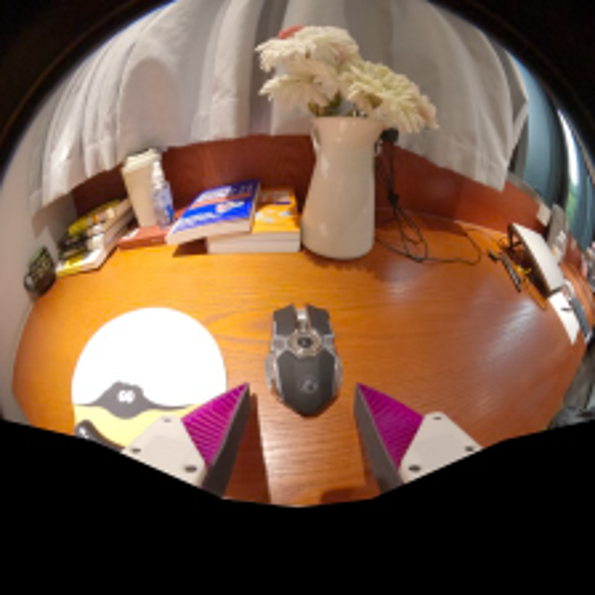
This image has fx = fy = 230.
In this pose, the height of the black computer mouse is 38 mm.
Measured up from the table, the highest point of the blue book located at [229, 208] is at 64 mm.
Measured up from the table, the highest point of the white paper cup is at 179 mm.
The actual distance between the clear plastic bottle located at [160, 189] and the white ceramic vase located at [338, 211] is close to 319 mm.
